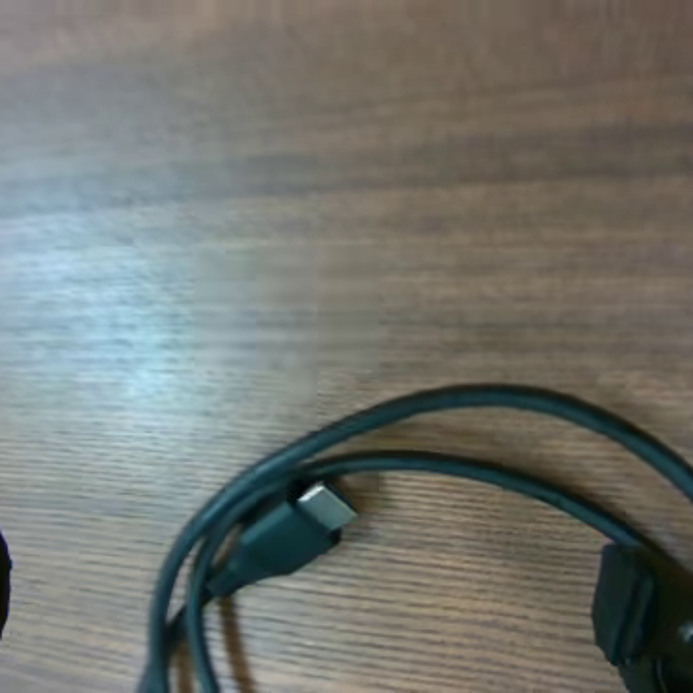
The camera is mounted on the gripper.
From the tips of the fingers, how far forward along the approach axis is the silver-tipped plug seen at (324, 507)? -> 2.5in forward.
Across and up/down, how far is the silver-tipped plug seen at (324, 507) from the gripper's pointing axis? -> 0.1in right; 1.5in down.
